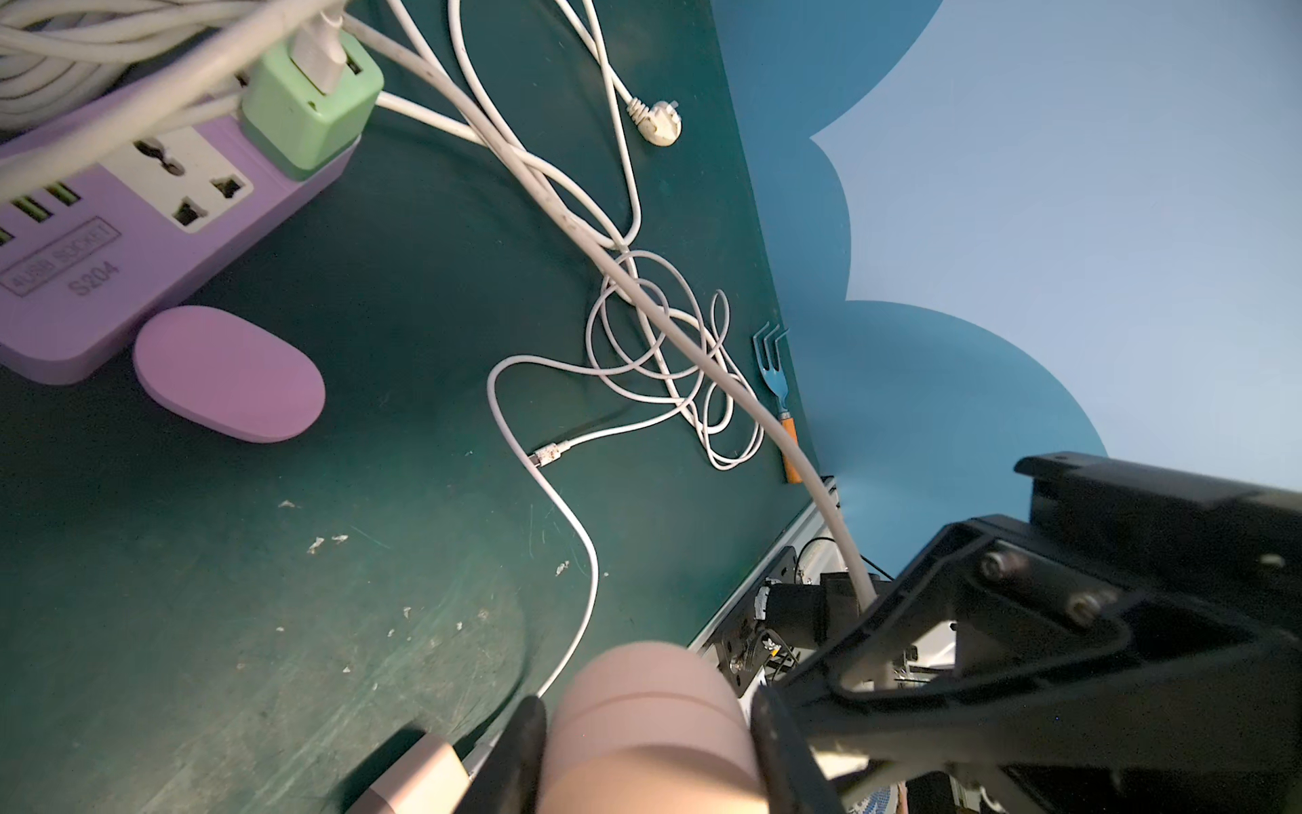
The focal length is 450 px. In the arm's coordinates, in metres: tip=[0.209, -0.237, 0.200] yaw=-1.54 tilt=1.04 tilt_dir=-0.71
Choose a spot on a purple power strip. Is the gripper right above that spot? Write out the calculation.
Purple power strip: pixel (141, 233)
Going straight down, the gripper lands at: (642, 701)
Error right in the image: about -0.087 m
Error up in the image: about 0.131 m
Image right, in the arm's axes = (cos(yaw), sin(yaw)) = (cos(-1.54), sin(-1.54)) = (0.031, -1.000)
Image up, in the arm's axes = (-sin(yaw), cos(yaw)) = (1.000, 0.031)
Move = error right * image right + error up * image up = -0.087 * (0.031, -1.000) + 0.131 * (1.000, 0.031) = (0.128, 0.091) m
Target = tip + move = (0.209, -0.237) + (0.128, 0.091) = (0.337, -0.146) m
Length of the move = sqrt(0.128^2 + 0.091^2) = 0.157 m
Lined up (within 0.02 m)? 0.157 >= 0.02, so no
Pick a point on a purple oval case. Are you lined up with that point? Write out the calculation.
Purple oval case: pixel (226, 374)
Going straight down, the gripper lands at: (642, 701)
Error right in the image: about -0.058 m
Error up in the image: about 0.093 m
Image right, in the arm's axes = (cos(yaw), sin(yaw)) = (cos(-1.54), sin(-1.54)) = (0.031, -1.000)
Image up, in the arm's axes = (-sin(yaw), cos(yaw)) = (1.000, 0.031)
Move = error right * image right + error up * image up = -0.058 * (0.031, -1.000) + 0.093 * (1.000, 0.031) = (0.091, 0.061) m
Target = tip + move = (0.209, -0.237) + (0.091, 0.061) = (0.300, -0.176) m
Length of the move = sqrt(0.091^2 + 0.061^2) = 0.110 m
Lined up (within 0.02 m)? 0.110 >= 0.02, so no
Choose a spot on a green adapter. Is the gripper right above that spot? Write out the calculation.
Green adapter: pixel (310, 106)
Going straight down, the gripper lands at: (642, 701)
Error right in the image: about -0.054 m
Error up in the image: about 0.179 m
Image right, in the arm's axes = (cos(yaw), sin(yaw)) = (cos(-1.54), sin(-1.54)) = (0.031, -1.000)
Image up, in the arm's axes = (-sin(yaw), cos(yaw)) = (1.000, 0.031)
Move = error right * image right + error up * image up = -0.054 * (0.031, -1.000) + 0.179 * (1.000, 0.031) = (0.177, 0.060) m
Target = tip + move = (0.209, -0.237) + (0.177, 0.060) = (0.386, -0.177) m
Length of the move = sqrt(0.177^2 + 0.060^2) = 0.187 m
Lined up (within 0.02 m)? 0.187 >= 0.02, so no
